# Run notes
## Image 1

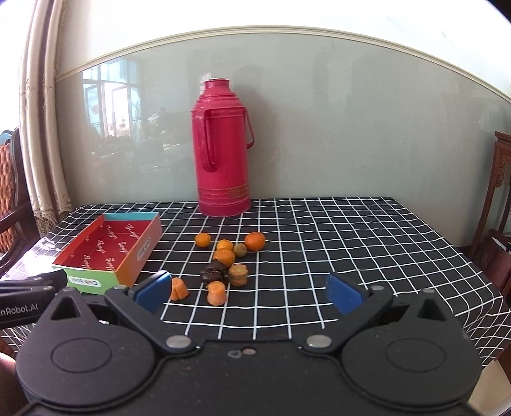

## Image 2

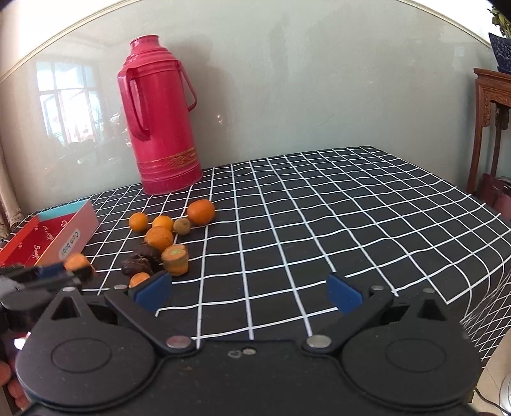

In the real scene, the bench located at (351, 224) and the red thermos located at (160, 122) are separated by 39.2 centimeters, point to point.
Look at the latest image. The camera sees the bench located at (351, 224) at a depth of 29.5 centimeters.
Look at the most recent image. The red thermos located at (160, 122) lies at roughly 42.3 centimeters from the camera.
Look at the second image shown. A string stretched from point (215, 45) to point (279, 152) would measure 33.9 centimeters.
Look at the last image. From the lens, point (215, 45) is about 47.5 centimeters away.
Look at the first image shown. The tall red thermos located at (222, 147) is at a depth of 55.3 centimeters.
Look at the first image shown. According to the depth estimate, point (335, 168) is 70.6 centimeters from the camera.
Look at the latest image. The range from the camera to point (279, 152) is 62.1 centimeters.
